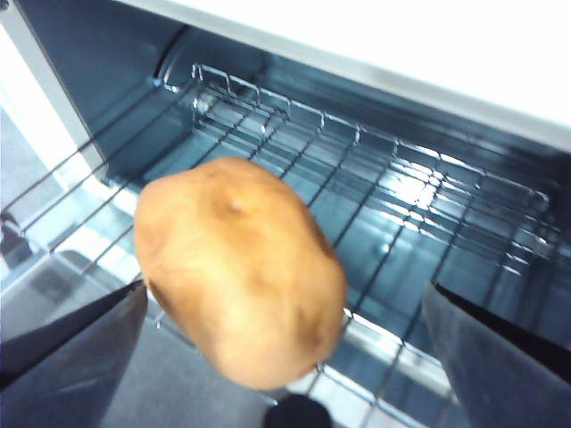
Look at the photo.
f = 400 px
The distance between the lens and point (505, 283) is 25 cm.
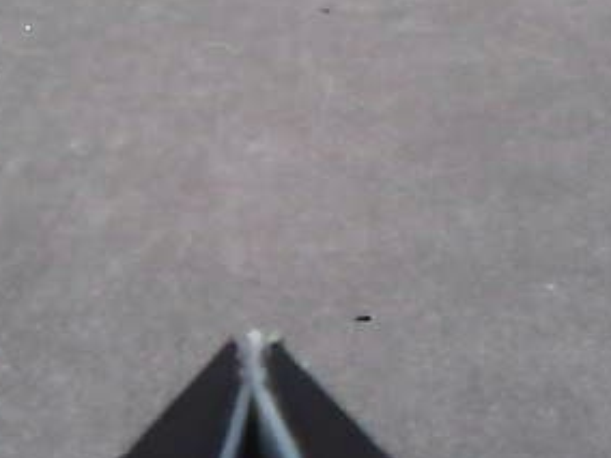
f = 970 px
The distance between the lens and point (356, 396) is 29 cm.
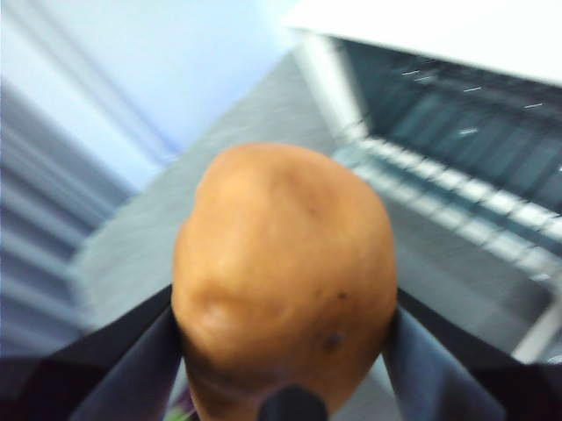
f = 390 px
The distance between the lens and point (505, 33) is 21 cm.
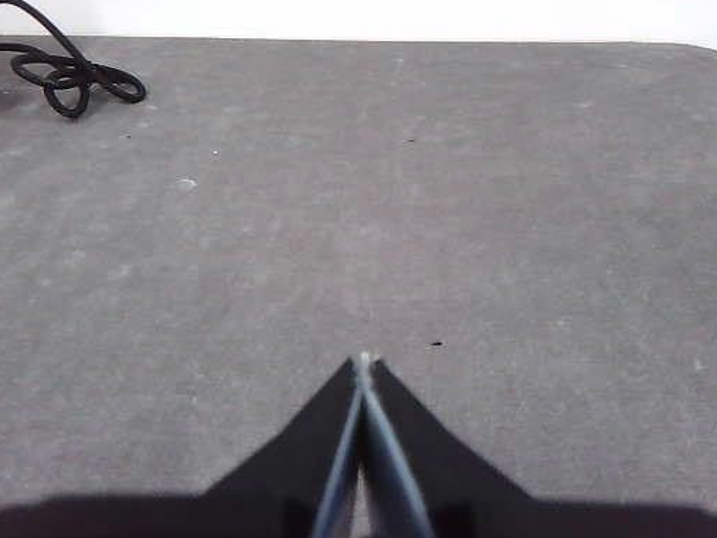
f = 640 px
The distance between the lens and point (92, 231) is 39 cm.
